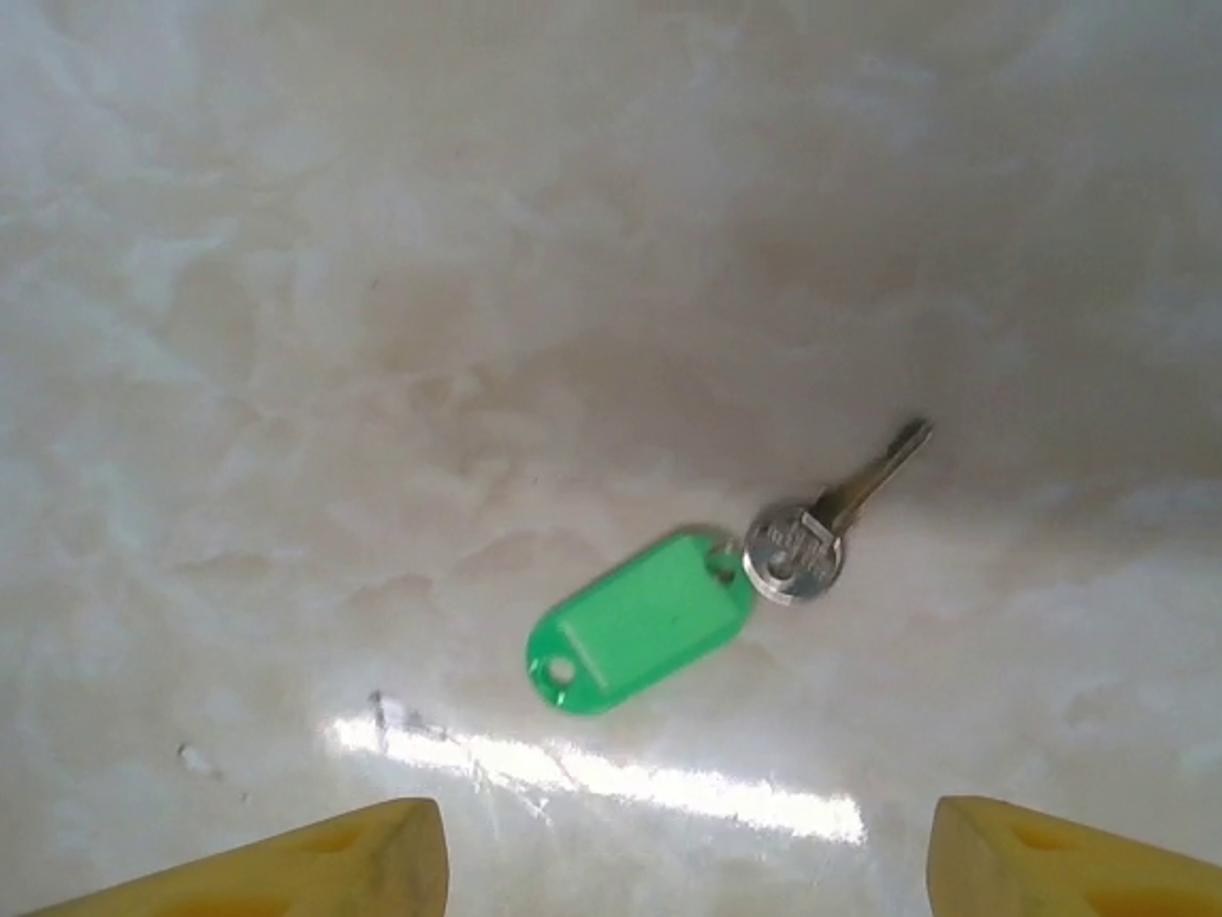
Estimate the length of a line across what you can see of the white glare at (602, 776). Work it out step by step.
Physical size ≈ 11.2 cm
Opposite edges: (330, 730), (860, 820)
Size in pixels = √((860 − 330)² + (820 − 730)²) = 538 px
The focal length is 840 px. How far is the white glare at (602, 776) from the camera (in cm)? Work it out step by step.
Distance from the camera = focal length × physical size ÷ size in pixels = 840 × 11.2 ÷ 538 = 17.5 cm
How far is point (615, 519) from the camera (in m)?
0.160
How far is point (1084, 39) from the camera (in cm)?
13.4
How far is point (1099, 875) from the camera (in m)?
0.071
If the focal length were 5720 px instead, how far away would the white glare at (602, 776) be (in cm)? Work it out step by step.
Distance from the camera = focal length × physical size ÷ size in pixels = 5720 × 11.2 ÷ 538 = 119.1 cm
